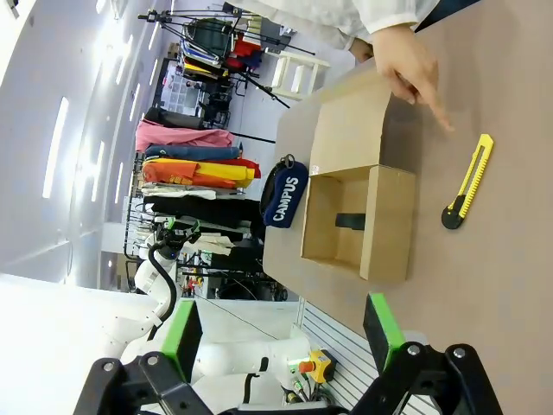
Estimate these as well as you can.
- What's the camera depth reading for pixel (64, 382)?
[A] 1.6 ft [B] 3.4 ft
- [B]
- Okay, pixel (232, 84) versus pixel (309, 281): which one's closer to the camera?
[A] pixel (232, 84) [B] pixel (309, 281)
- [B]
- Pixel (34, 188) is how far from pixel (429, 269)?
[A] 15.2 ft [B] 10.7 ft
- [B]
- What distance is pixel (34, 188) from the camera at?
[A] 7.8 ft [B] 2.5 ft [C] 4.4 ft [D] 1.4 ft
- [A]
- Is the gap between the camera and pixel (429, 269) smaller than 0.6 ft?
[A] Yes [B] No
- [B]
- I'm trying to figure out if pixel (119, 224) or pixel (296, 97) is closer to the camera. Which?
[A] pixel (296, 97) [B] pixel (119, 224)
- [A]
